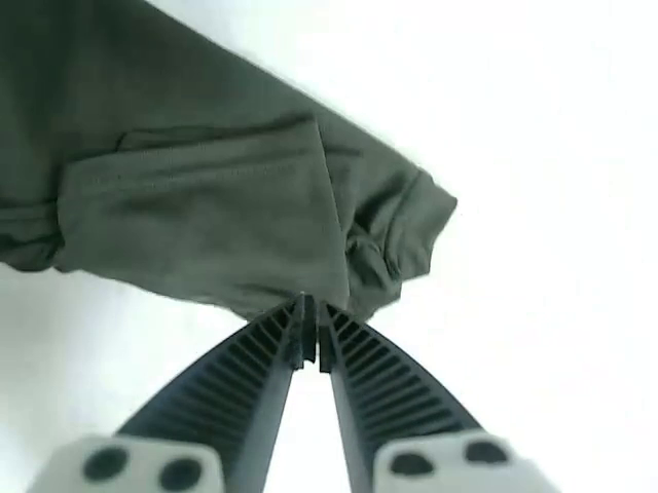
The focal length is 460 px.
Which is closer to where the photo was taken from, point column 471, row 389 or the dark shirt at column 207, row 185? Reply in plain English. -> Of the two, point column 471, row 389 and the dark shirt at column 207, row 185, the one nearest the camera is the dark shirt at column 207, row 185.
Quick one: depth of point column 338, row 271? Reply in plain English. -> From the viewpoint of this photo, point column 338, row 271 is 23.4 centimetres away.
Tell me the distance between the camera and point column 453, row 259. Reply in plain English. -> Point column 453, row 259 has a depth from the camera of 25.0 centimetres.
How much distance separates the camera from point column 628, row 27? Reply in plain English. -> The image puts point column 628, row 27 at a depth of 23.0 centimetres.
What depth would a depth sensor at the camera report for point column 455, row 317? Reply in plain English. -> The range from the camera to point column 455, row 317 is 25.7 centimetres.
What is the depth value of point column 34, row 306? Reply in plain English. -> Point column 34, row 306 appears at a camera distance of 23.7 centimetres.
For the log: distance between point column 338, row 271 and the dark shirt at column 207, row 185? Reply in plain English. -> The dark shirt at column 207, row 185 lies at a distance from point column 338, row 271 of about 7.7 centimetres.
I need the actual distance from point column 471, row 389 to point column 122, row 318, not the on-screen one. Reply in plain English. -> A string stretched from point column 471, row 389 to point column 122, row 318 would measure 19.6 centimetres.
